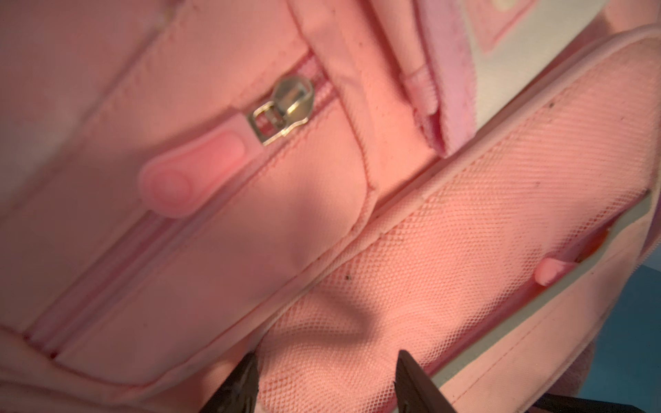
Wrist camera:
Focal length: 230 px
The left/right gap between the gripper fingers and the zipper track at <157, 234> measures 4.8 centimetres to the left.
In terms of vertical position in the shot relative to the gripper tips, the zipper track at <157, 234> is further up.
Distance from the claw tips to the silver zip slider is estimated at 8.4 centimetres.
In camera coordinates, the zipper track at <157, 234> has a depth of 6.6 centimetres.
